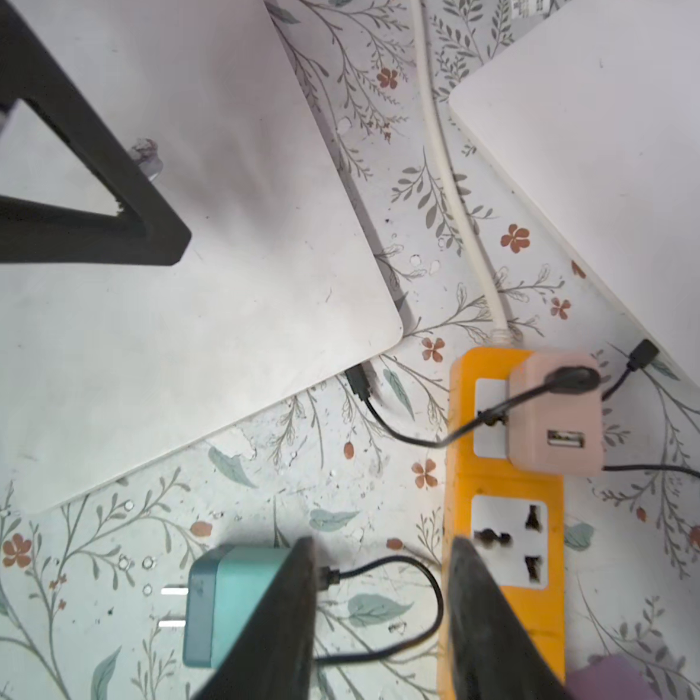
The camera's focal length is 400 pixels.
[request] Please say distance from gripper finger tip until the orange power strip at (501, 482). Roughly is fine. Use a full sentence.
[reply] From the fingertips, the distance to the orange power strip at (501, 482) comes to 101 mm.
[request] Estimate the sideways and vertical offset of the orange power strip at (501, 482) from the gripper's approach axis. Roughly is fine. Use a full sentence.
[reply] In the tool frame, pointing the fingers straight at the orange power strip at (501, 482) calls for a shift of 53 mm right and 47 mm down.
